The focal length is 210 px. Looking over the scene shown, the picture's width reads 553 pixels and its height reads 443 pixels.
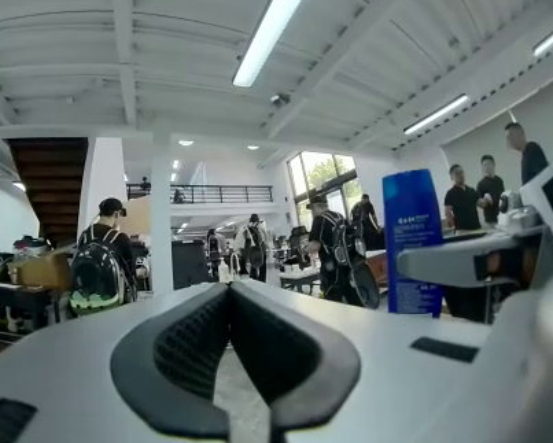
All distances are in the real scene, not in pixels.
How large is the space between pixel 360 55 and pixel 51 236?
18.426 feet

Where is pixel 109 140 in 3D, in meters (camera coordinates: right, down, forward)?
(-2.521, -1.187, 2.323)

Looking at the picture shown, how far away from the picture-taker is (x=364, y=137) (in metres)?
3.55

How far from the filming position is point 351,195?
5.63m

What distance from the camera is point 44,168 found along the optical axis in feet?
5.80

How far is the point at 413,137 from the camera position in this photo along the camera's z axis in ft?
13.65

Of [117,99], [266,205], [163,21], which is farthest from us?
[266,205]

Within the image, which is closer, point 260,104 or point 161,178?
point 161,178

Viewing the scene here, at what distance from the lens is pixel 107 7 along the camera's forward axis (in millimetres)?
654

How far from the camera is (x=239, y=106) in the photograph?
2.28 m

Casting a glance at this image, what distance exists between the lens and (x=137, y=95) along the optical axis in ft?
5.35

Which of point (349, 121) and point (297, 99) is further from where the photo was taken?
point (349, 121)

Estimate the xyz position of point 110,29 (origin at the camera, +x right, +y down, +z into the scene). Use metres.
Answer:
(-1.214, -1.475, 0.828)

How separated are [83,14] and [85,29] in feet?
0.47

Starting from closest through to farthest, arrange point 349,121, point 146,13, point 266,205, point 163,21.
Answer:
point 146,13 → point 163,21 → point 349,121 → point 266,205

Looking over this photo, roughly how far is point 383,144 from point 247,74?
3.85m

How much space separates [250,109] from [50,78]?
235.3cm

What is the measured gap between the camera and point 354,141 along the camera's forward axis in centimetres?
372.7

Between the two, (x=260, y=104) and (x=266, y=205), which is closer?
(x=260, y=104)

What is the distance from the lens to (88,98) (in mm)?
1379

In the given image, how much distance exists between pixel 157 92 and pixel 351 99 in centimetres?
251.2

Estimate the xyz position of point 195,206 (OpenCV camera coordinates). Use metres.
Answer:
(-2.054, -0.354, 5.003)

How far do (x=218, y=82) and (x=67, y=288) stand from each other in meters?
2.85
